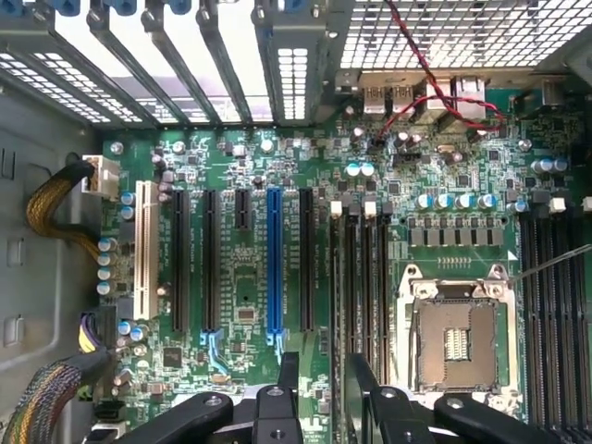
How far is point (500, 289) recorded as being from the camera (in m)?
0.229

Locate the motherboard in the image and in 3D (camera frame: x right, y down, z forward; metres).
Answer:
(250,167), at (-0.030, -0.039, 0.241)

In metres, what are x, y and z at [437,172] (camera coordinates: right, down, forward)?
(0.094, -0.035, 0.239)

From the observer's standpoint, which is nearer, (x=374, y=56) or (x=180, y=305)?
(x=374, y=56)

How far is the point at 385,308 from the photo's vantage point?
0.230 meters

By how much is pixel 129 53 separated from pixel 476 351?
25.3 centimetres

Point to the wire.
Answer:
(430, 78)

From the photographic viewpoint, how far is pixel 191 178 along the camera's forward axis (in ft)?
0.792

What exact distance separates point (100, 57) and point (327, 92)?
5.08 inches

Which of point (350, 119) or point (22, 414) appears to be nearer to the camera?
point (22, 414)

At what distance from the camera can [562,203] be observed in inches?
8.60

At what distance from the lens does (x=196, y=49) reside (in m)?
0.150

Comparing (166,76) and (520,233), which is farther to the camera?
(520,233)

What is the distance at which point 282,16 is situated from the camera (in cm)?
13.2

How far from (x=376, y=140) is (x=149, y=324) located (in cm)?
18.6

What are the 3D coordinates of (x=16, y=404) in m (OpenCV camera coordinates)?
(-0.138, 0.088, 0.178)

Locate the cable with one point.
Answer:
(50, 200)

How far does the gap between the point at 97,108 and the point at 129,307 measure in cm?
12.3

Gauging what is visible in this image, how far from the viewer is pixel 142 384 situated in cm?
23.3

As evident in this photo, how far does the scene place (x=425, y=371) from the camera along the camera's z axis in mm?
230
